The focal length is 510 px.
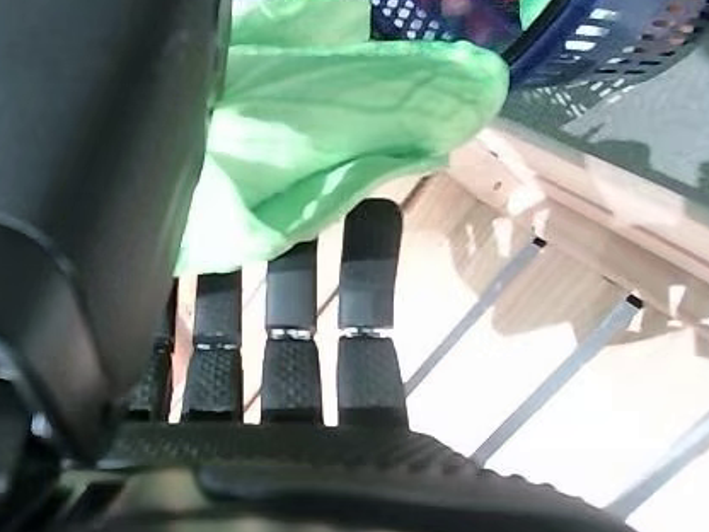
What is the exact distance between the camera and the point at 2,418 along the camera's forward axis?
0.154 ft

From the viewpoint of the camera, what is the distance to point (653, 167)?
714mm

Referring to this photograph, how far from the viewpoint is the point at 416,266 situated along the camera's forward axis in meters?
0.479

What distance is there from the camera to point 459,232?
1.518 ft

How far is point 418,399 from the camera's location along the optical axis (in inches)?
17.53
